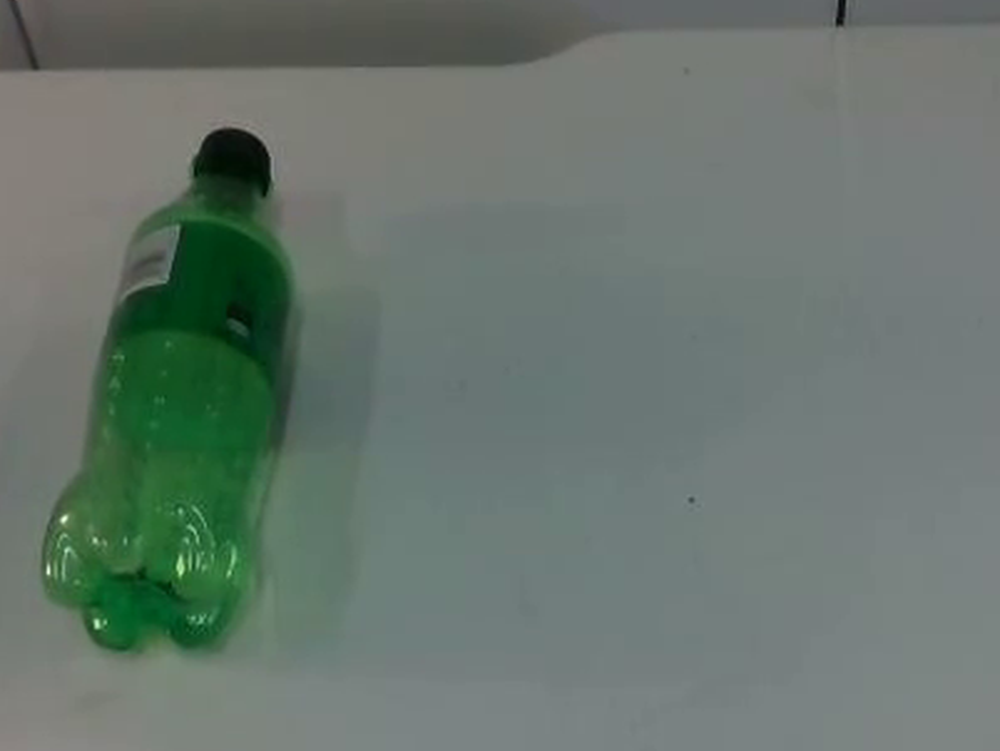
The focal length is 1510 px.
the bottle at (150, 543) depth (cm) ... 46.7
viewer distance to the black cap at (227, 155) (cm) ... 59.9
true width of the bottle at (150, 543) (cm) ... 6.0
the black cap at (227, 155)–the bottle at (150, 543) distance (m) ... 0.205
